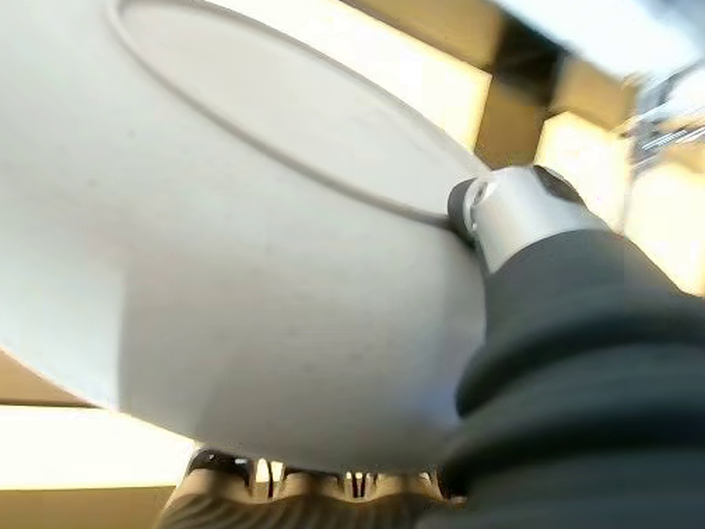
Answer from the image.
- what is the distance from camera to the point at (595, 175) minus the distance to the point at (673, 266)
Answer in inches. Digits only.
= -4.7
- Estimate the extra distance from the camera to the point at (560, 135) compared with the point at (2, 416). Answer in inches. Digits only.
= 6.1
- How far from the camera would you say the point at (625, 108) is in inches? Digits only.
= 21.6
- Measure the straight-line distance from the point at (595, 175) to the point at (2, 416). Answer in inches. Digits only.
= 26.5
